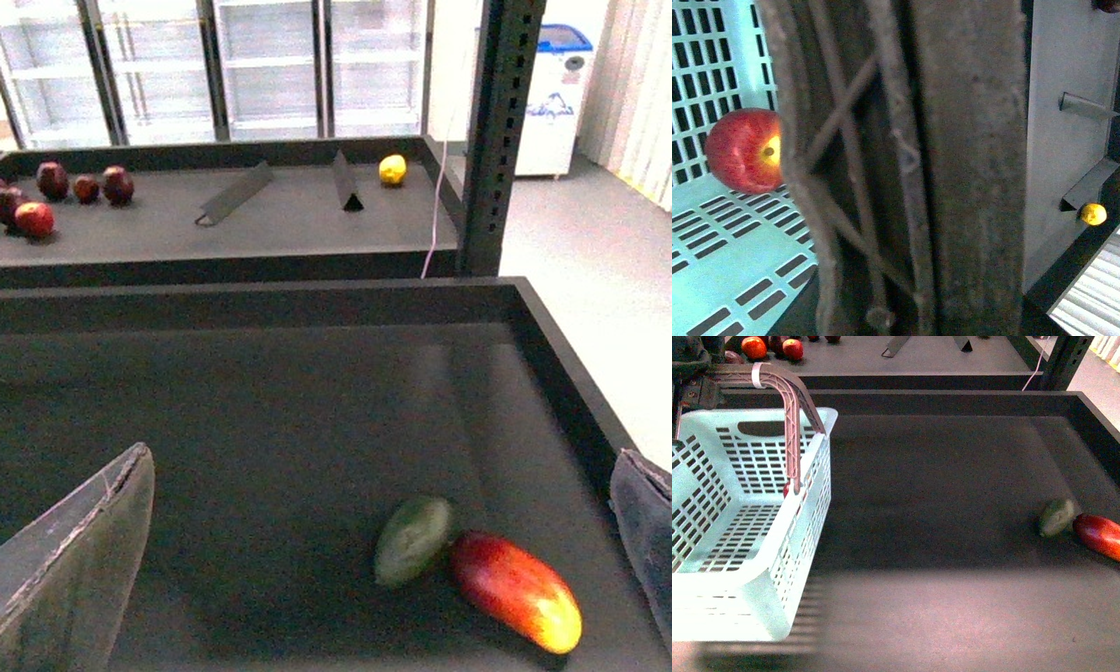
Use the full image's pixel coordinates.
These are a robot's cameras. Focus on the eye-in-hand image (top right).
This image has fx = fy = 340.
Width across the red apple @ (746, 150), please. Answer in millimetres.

The width of the red apple @ (746, 150) is 54 mm.

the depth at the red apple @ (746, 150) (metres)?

Relative to the camera, the red apple @ (746, 150) sits at a depth of 0.264 m.

